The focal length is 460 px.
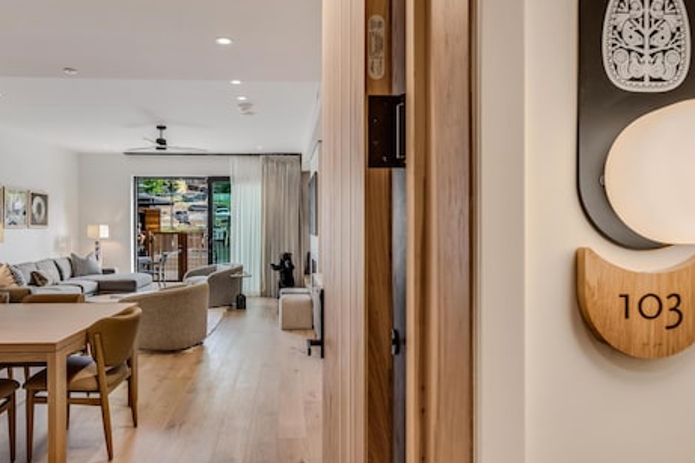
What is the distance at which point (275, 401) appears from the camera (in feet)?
11.1

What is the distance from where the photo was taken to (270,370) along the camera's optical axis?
4112 millimetres

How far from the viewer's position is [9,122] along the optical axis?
599 cm

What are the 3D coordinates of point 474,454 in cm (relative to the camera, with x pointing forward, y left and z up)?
(58, -15, -28)

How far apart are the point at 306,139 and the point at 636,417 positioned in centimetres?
699

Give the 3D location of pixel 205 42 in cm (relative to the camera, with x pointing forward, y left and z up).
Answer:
(295, 94, 124)

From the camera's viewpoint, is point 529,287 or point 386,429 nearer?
point 529,287

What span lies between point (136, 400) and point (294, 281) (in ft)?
18.1

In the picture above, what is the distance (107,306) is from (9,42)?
185cm

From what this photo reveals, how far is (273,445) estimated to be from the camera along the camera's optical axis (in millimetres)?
2700

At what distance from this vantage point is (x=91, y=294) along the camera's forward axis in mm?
6837

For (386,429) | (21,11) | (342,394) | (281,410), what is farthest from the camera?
(281,410)

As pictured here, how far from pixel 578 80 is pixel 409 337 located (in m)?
0.42

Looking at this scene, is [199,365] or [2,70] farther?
[199,365]

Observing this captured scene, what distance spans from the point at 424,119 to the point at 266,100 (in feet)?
15.8

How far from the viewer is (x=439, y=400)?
23.0 inches

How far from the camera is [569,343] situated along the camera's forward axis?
0.64 m

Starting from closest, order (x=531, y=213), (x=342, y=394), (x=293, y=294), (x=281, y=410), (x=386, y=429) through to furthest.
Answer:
(x=531, y=213) < (x=386, y=429) < (x=342, y=394) < (x=281, y=410) < (x=293, y=294)

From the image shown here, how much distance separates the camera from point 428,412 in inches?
23.8

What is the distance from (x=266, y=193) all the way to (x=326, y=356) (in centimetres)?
737

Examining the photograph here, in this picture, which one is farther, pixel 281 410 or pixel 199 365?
pixel 199 365

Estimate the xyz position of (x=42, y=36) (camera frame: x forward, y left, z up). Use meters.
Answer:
(2.75, 1.93, 1.23)

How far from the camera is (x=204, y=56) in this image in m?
3.19
